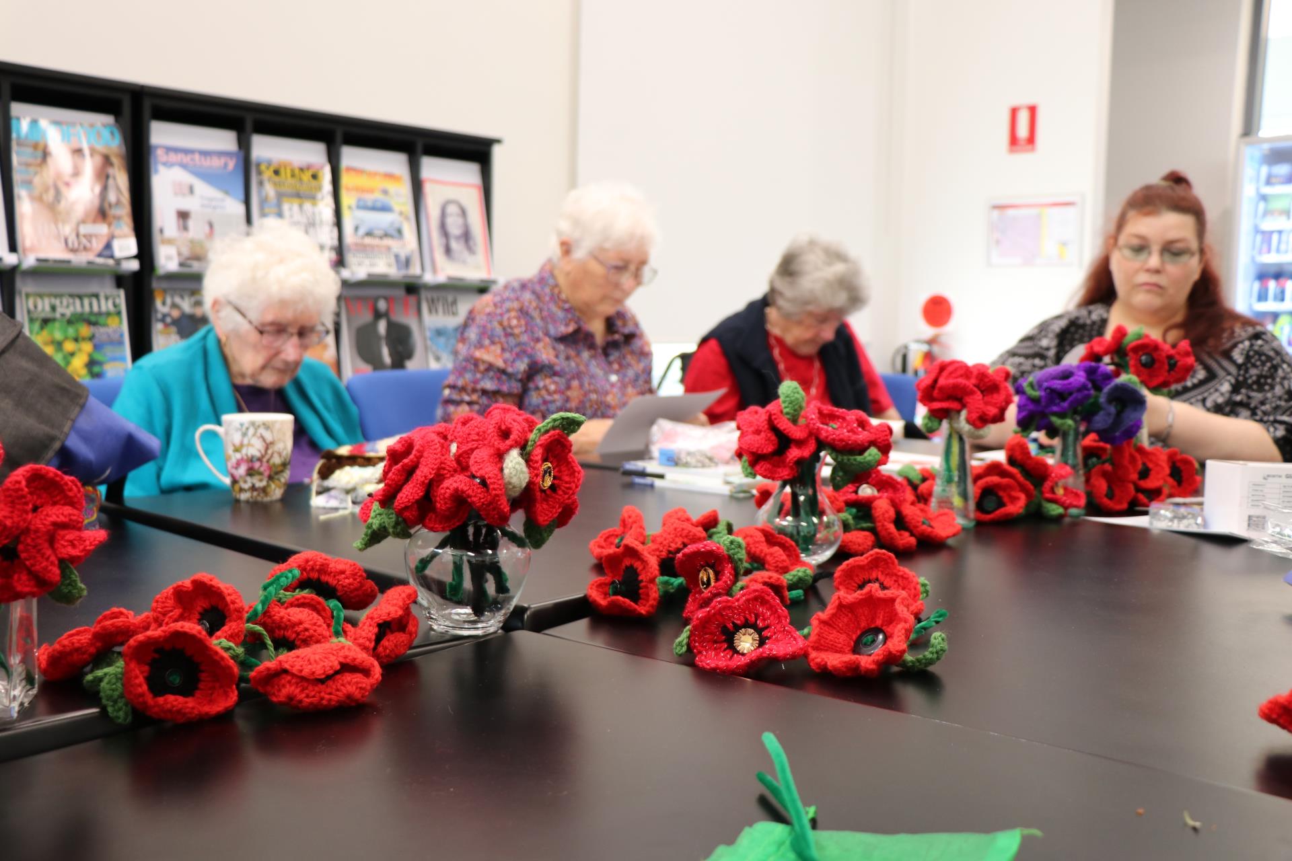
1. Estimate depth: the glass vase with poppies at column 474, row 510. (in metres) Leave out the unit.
1.186
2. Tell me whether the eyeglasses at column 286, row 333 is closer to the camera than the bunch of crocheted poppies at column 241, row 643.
No.
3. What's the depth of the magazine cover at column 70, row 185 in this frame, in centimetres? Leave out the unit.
283.7
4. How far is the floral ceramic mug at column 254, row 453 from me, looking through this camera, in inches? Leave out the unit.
70.7
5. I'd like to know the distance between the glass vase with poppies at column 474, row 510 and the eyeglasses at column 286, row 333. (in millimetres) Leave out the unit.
1182
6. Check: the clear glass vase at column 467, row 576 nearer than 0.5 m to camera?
No.
